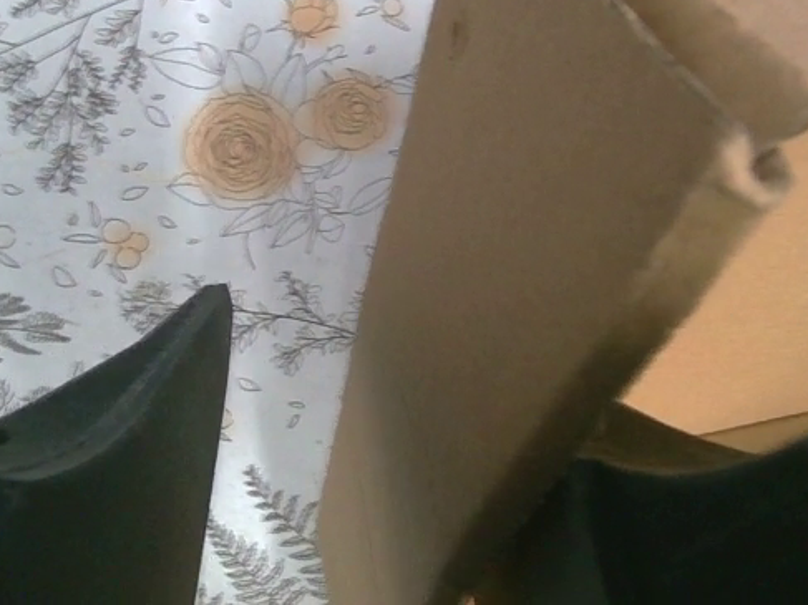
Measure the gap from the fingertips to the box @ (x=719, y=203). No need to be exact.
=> 11 cm
